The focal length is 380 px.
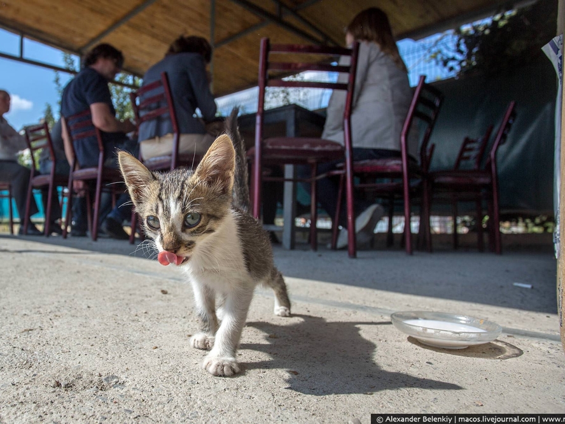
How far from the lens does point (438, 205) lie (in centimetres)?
593

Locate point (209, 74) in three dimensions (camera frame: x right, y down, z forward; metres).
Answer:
(-0.75, -1.40, 3.87)

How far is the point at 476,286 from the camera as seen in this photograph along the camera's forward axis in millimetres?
2223

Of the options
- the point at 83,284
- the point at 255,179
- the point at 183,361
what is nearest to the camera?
the point at 183,361

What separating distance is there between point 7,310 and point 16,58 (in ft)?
19.9

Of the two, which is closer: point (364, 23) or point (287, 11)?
point (364, 23)

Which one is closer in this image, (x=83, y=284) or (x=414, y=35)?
(x=83, y=284)

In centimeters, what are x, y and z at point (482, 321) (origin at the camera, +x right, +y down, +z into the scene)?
(71, 39, 135)

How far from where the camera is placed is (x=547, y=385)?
36.6 inches

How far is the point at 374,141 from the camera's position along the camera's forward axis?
358 cm

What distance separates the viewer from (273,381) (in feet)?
3.19

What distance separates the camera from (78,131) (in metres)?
4.22

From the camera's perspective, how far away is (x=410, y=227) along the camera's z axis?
10.9 ft

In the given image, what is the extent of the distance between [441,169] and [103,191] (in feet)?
15.9

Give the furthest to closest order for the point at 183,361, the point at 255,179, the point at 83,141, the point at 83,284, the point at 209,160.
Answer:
the point at 83,141 → the point at 255,179 → the point at 83,284 → the point at 209,160 → the point at 183,361

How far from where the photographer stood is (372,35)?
3.77 meters

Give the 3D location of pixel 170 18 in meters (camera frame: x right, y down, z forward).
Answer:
(-1.73, -3.01, 5.90)

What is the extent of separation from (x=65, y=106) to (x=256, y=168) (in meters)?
2.82

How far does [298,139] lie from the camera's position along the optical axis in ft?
9.98

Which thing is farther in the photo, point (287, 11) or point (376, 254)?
point (287, 11)

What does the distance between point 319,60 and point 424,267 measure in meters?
4.87

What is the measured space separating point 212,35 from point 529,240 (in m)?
5.44

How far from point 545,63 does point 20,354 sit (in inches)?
248
